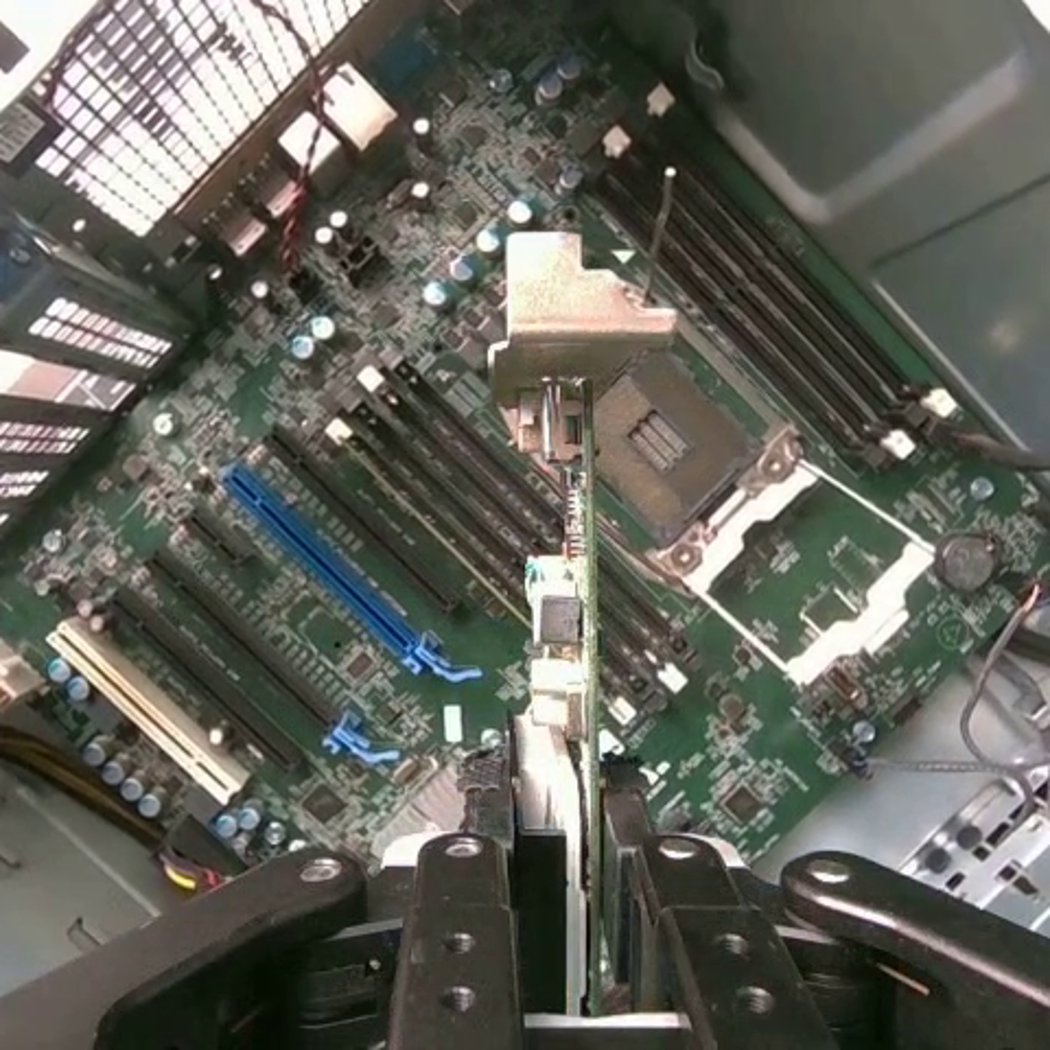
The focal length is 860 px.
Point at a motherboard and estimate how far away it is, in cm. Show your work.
Position in the image: (267, 600)
Edge pixels: (219, 837), (795, 226)
Apparent size = √((795 - 219)² + (837 - 226)²) = 840 px
True size ≈ 30.6 cm
Depth = focal length · true size / apparent size = 860 · 30.6 / 840 = 31.3 cm
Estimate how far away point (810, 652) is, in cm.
27.6
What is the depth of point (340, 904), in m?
0.098
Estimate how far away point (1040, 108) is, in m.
0.193
